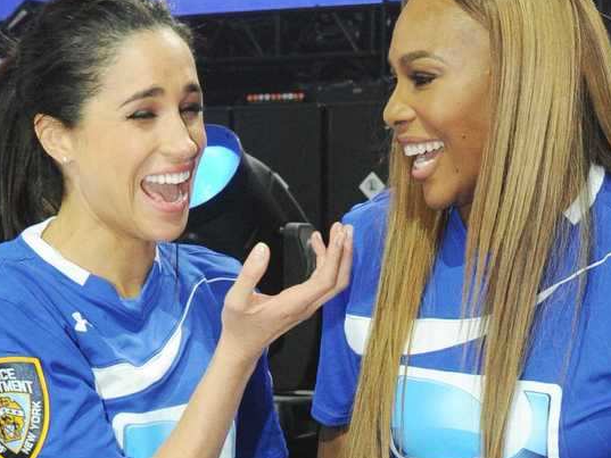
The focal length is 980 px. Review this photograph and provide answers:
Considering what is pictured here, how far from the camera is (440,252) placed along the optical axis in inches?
56.2

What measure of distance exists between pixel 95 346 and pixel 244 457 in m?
0.39

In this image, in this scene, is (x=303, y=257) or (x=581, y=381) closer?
(x=581, y=381)

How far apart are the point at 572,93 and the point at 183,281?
62 cm

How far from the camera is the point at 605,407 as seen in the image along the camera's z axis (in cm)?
125

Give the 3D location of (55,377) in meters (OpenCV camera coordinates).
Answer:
(-0.31, 0.18, 1.22)

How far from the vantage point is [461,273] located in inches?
54.6

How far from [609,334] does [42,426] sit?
0.72 meters

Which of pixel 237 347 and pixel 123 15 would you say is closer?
pixel 237 347

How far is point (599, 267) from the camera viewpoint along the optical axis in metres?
1.28

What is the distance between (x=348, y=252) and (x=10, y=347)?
1.41 feet

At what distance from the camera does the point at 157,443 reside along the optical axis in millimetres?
1291

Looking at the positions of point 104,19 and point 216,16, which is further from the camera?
point 216,16

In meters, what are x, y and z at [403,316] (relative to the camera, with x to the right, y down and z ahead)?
(0.14, 0.12, 1.38)

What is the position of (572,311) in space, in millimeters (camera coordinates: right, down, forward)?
(348, 108, 1269)

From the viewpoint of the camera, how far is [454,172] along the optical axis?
1.31m

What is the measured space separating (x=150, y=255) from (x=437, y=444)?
50cm

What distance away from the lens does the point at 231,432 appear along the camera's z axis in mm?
1390

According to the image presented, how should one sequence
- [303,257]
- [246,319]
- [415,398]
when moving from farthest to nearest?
[303,257], [415,398], [246,319]

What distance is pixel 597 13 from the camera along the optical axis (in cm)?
132

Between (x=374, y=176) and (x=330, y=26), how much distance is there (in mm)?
1582

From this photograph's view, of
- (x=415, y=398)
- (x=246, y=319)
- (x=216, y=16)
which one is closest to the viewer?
(x=246, y=319)

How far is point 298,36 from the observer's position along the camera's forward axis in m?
5.72
